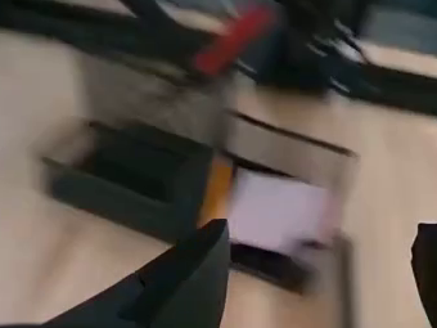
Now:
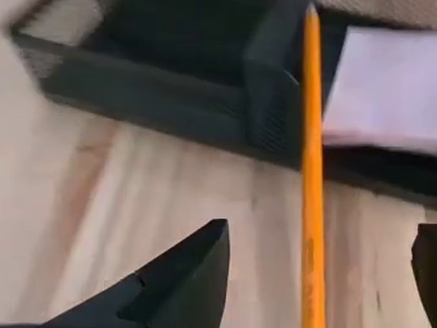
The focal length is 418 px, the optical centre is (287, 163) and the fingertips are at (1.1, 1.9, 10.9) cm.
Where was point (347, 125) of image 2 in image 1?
[238, 229]
